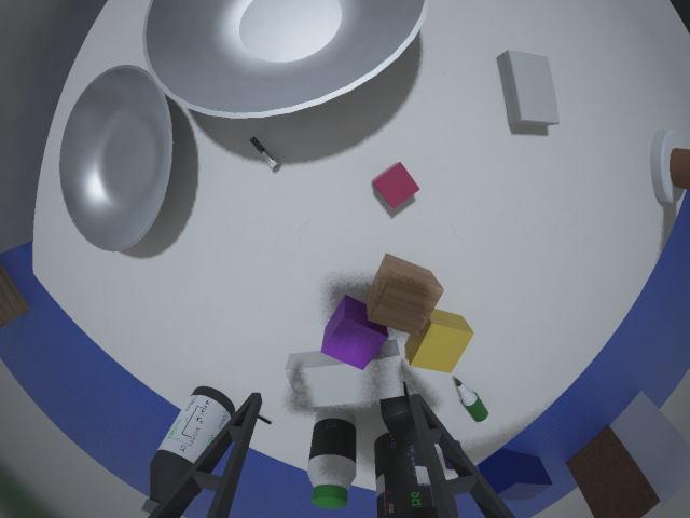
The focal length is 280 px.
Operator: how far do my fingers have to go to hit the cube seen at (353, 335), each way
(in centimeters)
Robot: 1.1 cm right; 0.1 cm up; 6.5 cm forward
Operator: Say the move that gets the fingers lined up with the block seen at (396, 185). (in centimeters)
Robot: 3.8 cm right; 10.2 cm up
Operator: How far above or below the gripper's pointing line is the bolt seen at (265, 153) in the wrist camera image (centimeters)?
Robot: 12.5 cm up
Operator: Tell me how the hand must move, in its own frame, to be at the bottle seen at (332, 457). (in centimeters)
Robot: 0.6 cm left; 11.8 cm down; 4.5 cm forward
